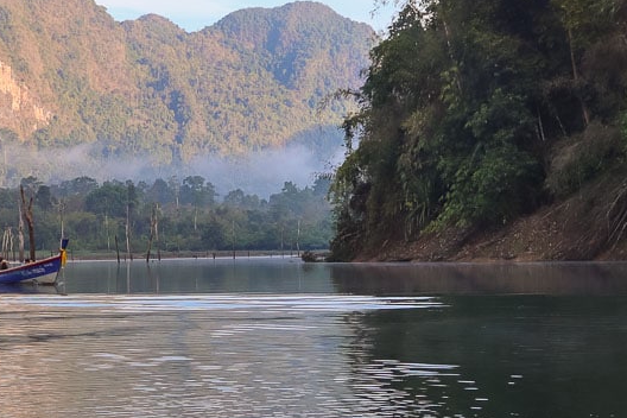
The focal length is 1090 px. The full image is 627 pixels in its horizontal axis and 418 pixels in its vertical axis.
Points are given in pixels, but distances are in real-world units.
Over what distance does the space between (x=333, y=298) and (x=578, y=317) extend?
46.1 feet

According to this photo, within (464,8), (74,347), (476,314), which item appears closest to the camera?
(74,347)

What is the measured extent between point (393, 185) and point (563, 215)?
57.7ft

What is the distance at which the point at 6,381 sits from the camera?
16.7 meters

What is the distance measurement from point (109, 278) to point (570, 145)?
3274 centimetres

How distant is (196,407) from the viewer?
1375cm

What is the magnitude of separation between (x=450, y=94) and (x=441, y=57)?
337 centimetres

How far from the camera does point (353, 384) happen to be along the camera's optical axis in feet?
52.6

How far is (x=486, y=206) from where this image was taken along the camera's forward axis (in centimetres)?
6411

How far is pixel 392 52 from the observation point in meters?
76.1

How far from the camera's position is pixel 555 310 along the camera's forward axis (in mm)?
28317

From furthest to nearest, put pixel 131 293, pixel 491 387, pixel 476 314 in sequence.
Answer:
pixel 131 293 → pixel 476 314 → pixel 491 387

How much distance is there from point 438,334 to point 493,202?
41667mm

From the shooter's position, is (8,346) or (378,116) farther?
(378,116)

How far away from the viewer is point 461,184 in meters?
66.6

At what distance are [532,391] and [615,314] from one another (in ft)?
40.3

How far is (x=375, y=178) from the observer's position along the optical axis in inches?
3055

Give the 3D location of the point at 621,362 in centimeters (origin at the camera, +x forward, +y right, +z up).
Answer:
(1755, 472, -240)

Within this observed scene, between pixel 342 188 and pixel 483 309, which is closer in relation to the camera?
pixel 483 309

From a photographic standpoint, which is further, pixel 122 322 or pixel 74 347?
pixel 122 322

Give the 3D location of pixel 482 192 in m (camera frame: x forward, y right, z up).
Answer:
(63.76, 9.40, 0.82)

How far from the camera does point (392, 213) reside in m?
77.8

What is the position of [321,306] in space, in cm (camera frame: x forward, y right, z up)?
(3463, 23, -309)
